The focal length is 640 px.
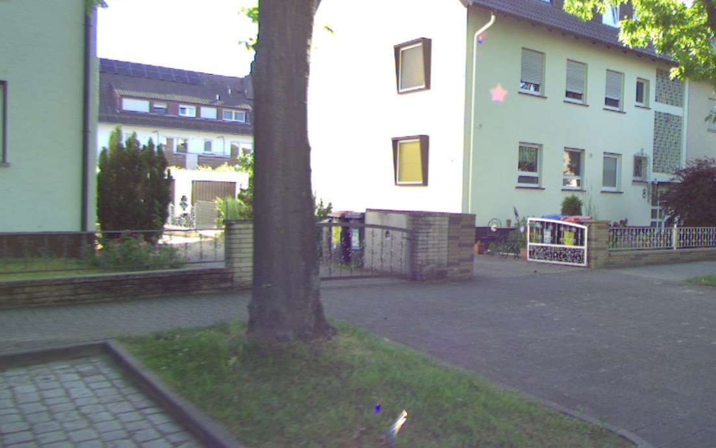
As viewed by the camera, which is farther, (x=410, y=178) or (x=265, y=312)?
(x=410, y=178)

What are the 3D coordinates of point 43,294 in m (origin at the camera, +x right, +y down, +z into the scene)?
(-3.52, 0.76, 7.73)

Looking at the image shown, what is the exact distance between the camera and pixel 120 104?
5197cm

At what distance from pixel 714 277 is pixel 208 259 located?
921 centimetres

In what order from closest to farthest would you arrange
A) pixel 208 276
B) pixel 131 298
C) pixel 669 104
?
pixel 131 298
pixel 208 276
pixel 669 104

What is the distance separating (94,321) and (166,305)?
96 cm

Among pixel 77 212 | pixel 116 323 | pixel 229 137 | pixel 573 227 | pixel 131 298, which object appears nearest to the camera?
pixel 116 323

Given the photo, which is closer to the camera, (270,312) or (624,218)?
(270,312)

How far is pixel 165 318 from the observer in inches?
280

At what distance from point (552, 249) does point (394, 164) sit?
725cm

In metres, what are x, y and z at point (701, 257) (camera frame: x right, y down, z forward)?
(8.86, 0.84, 15.73)

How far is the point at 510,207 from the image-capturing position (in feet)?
61.8

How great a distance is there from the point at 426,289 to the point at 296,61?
17.0 feet

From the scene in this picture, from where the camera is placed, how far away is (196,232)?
8.79 m

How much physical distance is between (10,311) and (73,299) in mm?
781

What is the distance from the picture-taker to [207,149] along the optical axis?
5556cm

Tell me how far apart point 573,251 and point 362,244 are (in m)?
5.00

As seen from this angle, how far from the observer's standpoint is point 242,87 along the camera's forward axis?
60.5 meters

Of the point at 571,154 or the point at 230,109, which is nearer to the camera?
the point at 571,154

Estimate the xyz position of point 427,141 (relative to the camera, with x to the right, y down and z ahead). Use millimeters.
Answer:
(2104, -2383, 18961)

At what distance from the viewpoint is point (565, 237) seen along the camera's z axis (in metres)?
14.2

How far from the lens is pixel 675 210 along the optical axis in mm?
19441

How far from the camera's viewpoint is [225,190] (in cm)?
3261
